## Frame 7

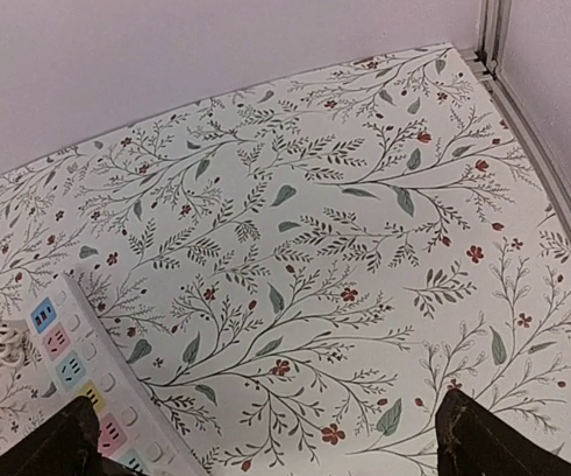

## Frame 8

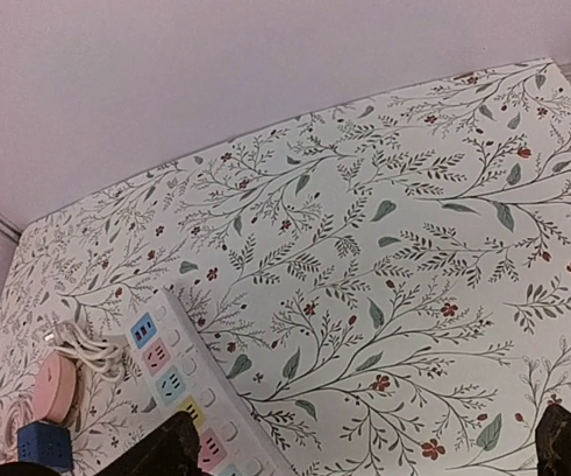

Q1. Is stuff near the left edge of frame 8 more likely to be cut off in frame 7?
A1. yes

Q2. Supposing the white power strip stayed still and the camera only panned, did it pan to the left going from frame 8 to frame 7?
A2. no

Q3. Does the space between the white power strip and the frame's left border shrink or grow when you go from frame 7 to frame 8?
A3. grow

